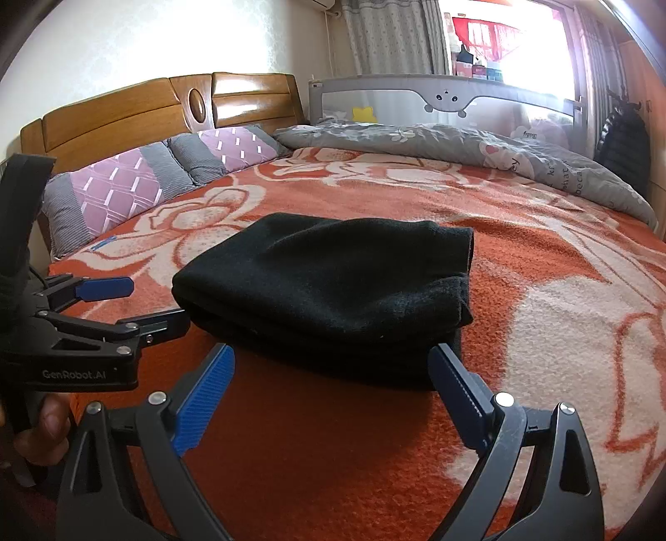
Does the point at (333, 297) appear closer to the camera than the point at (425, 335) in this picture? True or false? False.
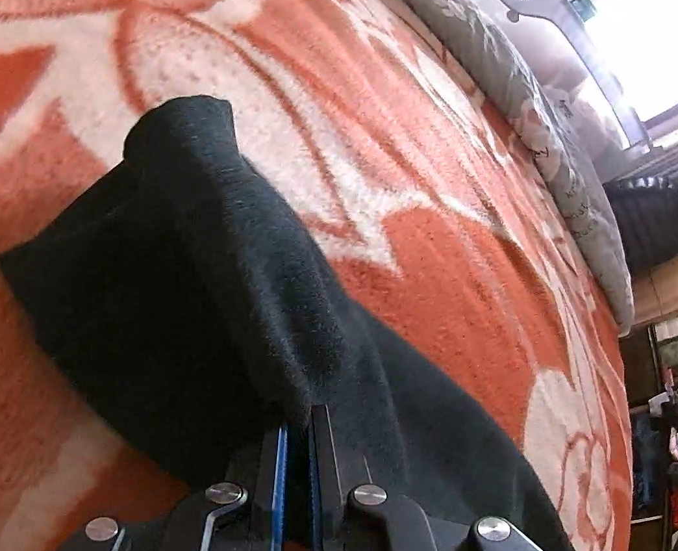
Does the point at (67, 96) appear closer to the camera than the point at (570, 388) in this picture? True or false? True.
